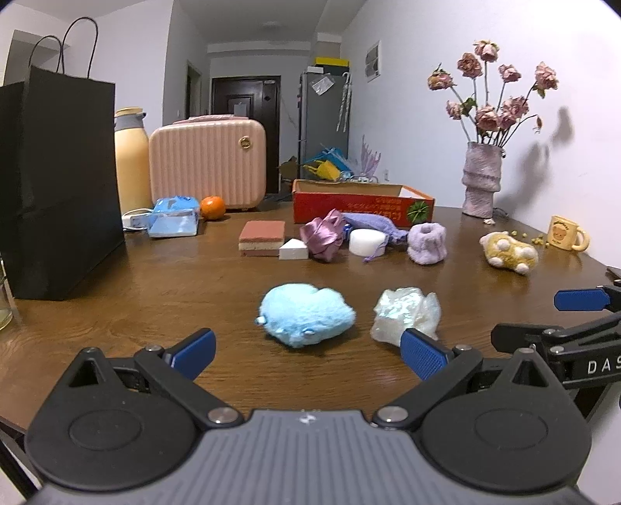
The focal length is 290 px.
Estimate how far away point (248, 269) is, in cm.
41.2
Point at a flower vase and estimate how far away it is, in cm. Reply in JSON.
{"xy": [481, 178], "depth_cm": 76.3}
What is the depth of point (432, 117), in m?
1.401
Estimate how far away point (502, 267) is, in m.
0.430
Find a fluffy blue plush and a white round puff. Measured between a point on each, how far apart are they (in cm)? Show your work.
Fluffy blue plush: at (306, 319), depth ≈ 24.6 cm
White round puff: at (366, 241), depth ≈ 46.1 cm
Gap in the image plane ≈ 12.4 cm
Depth gap = 46.1 − 24.6 = 21.5 cm
Straight-line distance = √(gap in the image plane² + depth gap²) = √(12.4² + 21.5²) = 24.8 cm
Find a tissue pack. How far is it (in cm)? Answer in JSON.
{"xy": [172, 221], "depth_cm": 52.3}
